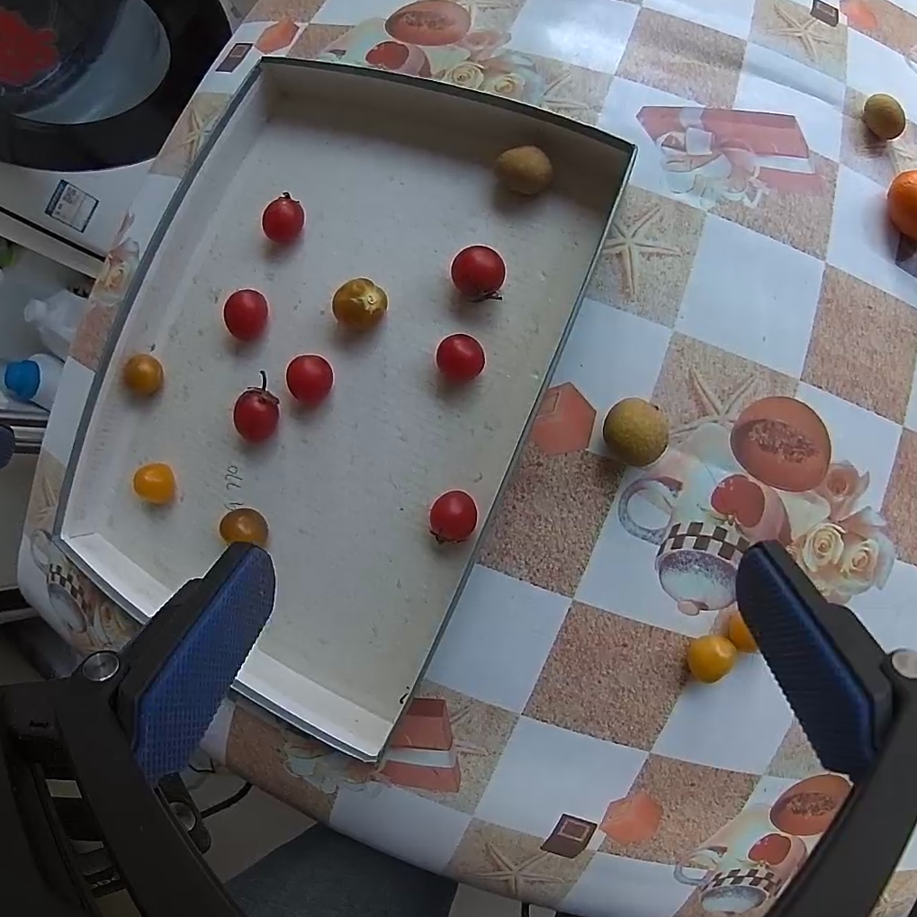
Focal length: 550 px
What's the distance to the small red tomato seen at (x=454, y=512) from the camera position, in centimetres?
21.9 cm
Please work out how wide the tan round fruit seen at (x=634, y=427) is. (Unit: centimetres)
2.6 cm
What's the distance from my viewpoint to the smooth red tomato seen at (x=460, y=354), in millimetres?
227 mm
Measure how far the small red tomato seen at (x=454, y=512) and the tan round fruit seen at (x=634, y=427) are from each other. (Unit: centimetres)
7.9 cm
